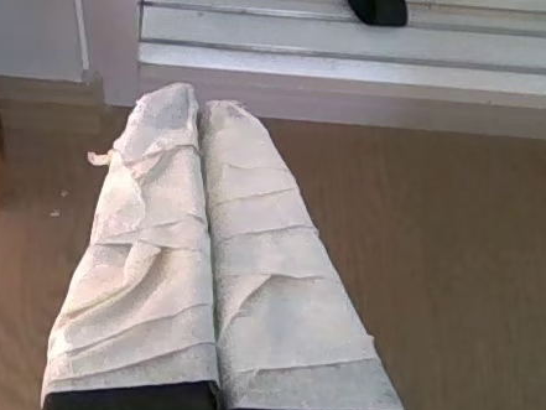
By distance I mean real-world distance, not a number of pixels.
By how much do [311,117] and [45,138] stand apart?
10.42 inches

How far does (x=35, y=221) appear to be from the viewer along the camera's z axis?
73.2 cm

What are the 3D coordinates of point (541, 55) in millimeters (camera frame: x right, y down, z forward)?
(243, -141, 800)

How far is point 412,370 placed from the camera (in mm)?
743

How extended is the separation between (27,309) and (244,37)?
32.3cm

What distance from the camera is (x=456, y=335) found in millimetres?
762

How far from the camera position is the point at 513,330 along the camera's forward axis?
773mm

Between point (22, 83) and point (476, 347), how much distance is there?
469mm

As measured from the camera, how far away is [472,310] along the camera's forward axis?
77.4cm

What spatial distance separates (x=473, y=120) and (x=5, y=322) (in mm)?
484

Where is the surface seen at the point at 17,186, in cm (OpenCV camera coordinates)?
(-24.5, -1.6, 74.3)

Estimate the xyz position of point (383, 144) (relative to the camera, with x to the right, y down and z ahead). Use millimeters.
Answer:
(103, -60, 824)

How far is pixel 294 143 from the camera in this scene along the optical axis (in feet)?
2.641

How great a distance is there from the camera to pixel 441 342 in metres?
0.758

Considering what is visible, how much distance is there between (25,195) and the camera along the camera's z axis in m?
0.740

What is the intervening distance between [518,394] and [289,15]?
393 mm

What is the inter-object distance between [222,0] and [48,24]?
20.0cm

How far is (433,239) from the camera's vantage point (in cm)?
79.4
